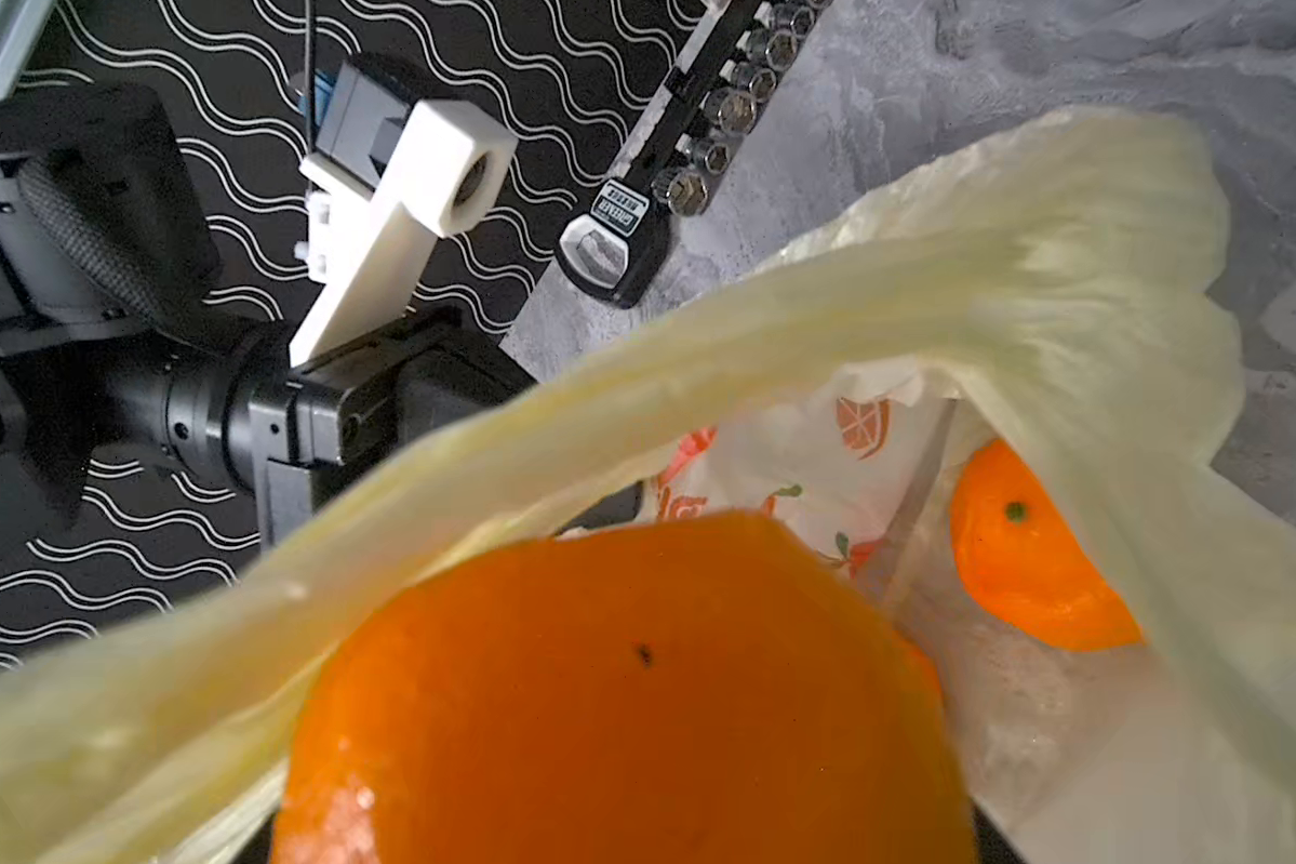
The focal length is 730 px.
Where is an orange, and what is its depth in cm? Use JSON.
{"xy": [626, 800], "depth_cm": 5.9}
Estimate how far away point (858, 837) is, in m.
0.061
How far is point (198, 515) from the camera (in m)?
0.658
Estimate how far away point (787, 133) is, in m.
0.492
